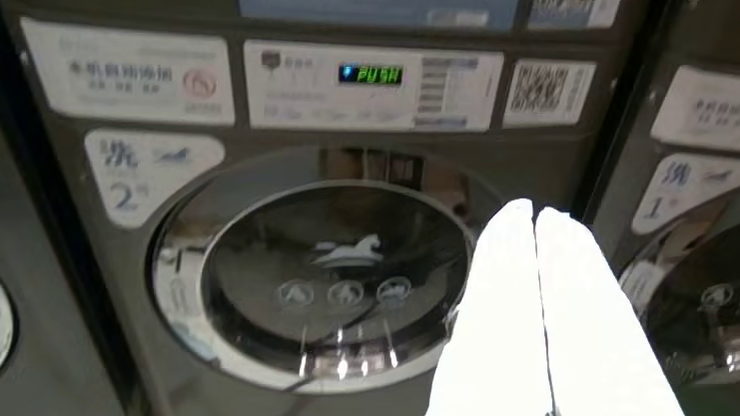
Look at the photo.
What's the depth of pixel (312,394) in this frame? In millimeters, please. approximately 1186 mm
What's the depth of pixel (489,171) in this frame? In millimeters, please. approximately 862 mm
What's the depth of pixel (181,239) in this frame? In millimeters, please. approximately 911 mm
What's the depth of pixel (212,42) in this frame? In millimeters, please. approximately 710 mm
